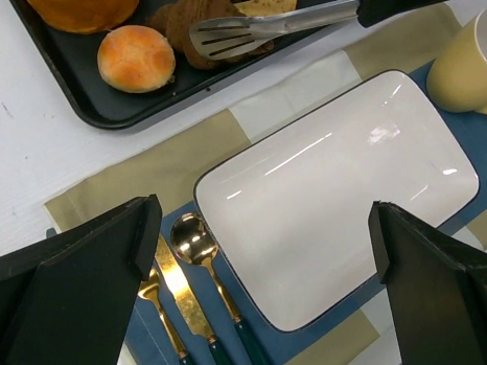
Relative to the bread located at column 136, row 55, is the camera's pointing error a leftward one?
No

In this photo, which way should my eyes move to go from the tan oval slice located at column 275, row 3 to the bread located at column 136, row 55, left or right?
Left

